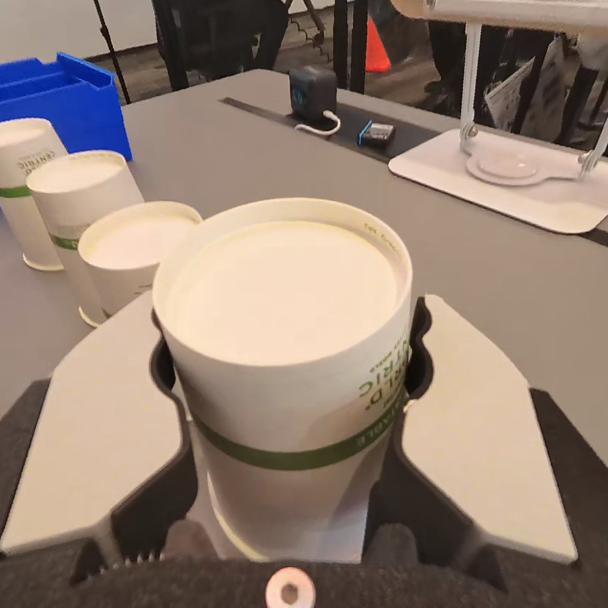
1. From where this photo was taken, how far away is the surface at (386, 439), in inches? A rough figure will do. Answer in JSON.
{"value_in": 4}
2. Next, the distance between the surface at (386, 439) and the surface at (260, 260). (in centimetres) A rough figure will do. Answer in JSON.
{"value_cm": 6}
